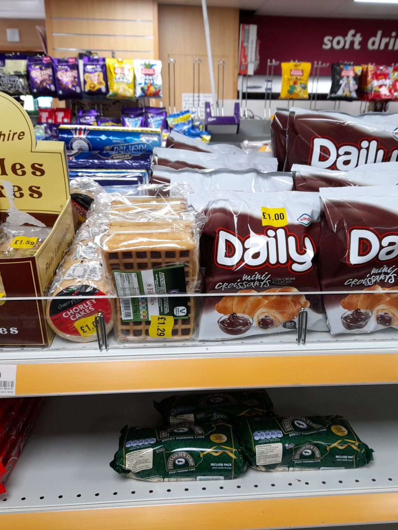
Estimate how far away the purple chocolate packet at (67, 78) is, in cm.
377.0
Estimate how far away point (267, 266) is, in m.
0.938
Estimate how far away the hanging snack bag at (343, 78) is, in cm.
372.1
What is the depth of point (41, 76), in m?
3.758
